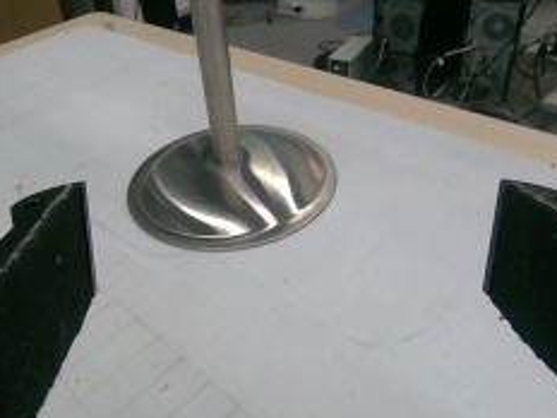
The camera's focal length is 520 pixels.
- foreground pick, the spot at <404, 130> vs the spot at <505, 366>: the spot at <505, 366>
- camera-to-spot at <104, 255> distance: 32 centimeters
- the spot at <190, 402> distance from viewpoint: 24 centimeters
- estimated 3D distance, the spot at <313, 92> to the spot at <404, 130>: 10 centimeters
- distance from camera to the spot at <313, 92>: 48 centimeters
